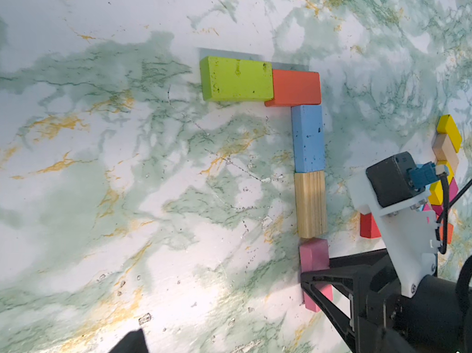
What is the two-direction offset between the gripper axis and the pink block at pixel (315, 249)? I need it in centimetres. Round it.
right 6 cm / down 11 cm
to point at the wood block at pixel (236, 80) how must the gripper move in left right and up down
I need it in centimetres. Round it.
left 1 cm / up 4 cm
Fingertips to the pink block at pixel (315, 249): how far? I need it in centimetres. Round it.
21 cm
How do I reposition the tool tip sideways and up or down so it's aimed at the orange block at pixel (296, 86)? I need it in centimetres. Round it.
right 4 cm / up 3 cm
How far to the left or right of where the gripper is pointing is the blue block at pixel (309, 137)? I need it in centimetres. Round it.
right 5 cm
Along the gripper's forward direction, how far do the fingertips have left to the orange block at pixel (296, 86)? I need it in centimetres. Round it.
22 cm
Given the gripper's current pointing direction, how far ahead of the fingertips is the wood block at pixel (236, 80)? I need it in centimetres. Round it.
18 cm
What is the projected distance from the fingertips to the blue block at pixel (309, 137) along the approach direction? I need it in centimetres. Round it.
21 cm
